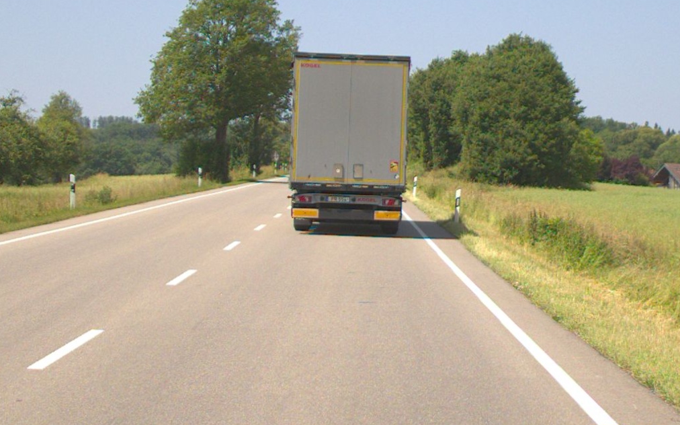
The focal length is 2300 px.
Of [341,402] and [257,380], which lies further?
[257,380]

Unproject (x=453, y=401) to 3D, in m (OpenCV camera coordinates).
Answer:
(0.74, 1.23, 15.09)

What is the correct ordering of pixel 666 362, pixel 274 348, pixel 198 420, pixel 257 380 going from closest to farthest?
pixel 198 420 → pixel 257 380 → pixel 666 362 → pixel 274 348

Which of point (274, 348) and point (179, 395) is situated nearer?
point (179, 395)

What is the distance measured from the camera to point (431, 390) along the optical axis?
15806 mm

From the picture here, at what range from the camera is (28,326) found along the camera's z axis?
2101 centimetres

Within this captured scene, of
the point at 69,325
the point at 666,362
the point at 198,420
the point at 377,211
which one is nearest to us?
the point at 198,420

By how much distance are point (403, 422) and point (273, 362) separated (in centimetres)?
403

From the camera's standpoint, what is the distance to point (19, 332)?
1999 cm

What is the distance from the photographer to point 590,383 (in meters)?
16.4

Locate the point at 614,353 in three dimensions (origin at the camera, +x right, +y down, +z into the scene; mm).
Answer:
(2302, 1174, 19287)

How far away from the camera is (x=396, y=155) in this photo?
49713mm

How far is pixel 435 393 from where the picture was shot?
612 inches

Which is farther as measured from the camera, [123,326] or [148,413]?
[123,326]

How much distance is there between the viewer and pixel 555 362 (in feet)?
59.5

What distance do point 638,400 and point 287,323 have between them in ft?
23.4

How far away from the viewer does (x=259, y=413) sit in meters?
14.2

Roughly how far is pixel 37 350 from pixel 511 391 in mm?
4411

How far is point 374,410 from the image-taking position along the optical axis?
14.5 m

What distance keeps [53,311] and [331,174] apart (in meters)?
26.7

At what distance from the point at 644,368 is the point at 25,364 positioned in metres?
4.78

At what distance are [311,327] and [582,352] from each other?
11.0 feet

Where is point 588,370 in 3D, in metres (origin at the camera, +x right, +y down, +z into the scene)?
(1.90, 1.20, 17.55)
